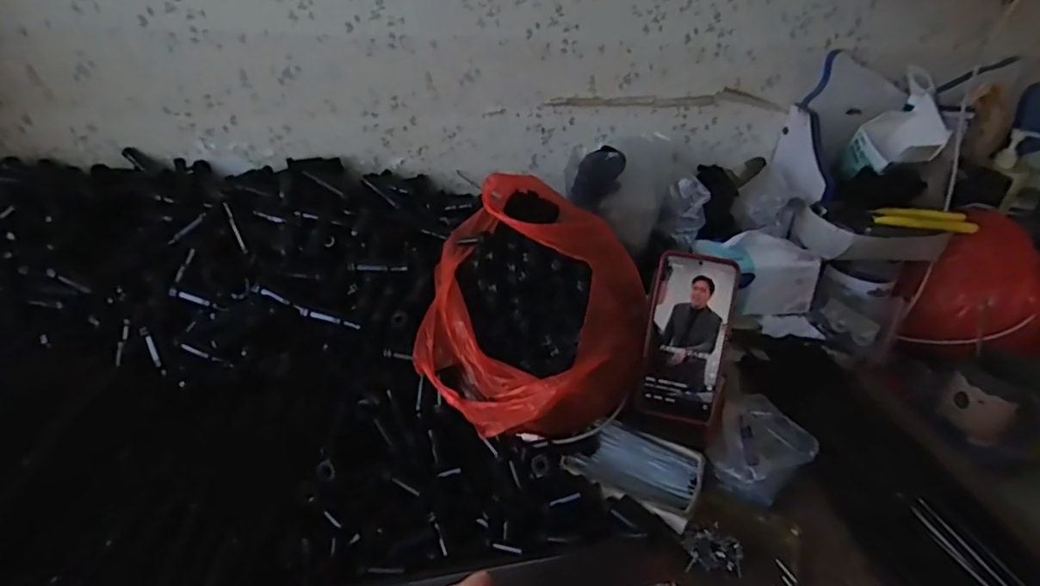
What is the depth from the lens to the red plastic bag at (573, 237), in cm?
63.2
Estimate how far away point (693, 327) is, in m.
0.593
